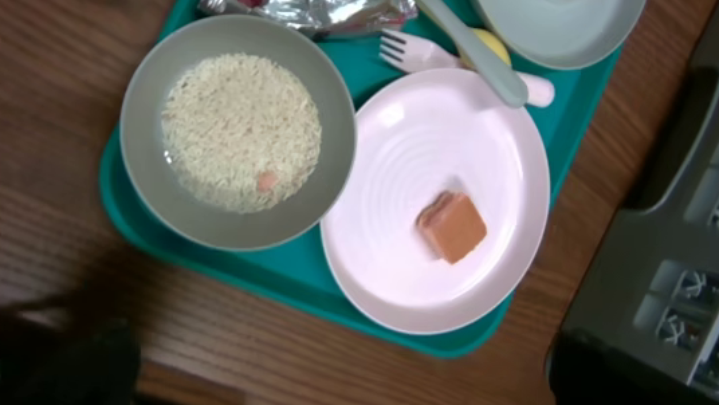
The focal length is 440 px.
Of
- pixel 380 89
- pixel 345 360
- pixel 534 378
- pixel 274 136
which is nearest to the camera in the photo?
pixel 274 136

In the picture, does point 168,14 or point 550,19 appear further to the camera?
point 550,19

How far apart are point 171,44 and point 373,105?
0.124 meters

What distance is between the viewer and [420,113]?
305 millimetres

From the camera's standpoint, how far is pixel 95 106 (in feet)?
0.770

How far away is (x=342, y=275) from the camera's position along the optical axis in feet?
0.954

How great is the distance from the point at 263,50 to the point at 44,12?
11.4 centimetres

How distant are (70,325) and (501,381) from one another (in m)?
0.330

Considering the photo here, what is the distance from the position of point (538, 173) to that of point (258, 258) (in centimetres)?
21.9

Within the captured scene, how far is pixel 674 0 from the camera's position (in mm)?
397

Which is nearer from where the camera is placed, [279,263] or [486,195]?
[279,263]

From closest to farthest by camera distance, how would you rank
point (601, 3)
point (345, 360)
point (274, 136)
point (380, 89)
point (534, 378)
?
point (274, 136)
point (380, 89)
point (345, 360)
point (601, 3)
point (534, 378)

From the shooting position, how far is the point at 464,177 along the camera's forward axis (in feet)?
1.081

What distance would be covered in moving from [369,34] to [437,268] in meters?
0.175

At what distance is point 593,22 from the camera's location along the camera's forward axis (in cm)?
35.3

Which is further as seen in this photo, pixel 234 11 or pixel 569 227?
pixel 569 227

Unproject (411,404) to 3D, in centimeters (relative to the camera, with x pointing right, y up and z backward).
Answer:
(4.0, -15.9, -34.9)

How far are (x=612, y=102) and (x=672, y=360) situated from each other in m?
0.212

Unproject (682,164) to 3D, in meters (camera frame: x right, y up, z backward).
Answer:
(0.277, 0.033, -0.379)

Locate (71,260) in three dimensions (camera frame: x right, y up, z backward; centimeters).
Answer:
(-16.4, -3.3, -24.2)

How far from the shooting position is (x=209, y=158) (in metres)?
0.256

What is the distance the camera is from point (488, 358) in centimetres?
37.4

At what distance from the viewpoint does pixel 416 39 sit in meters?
0.292
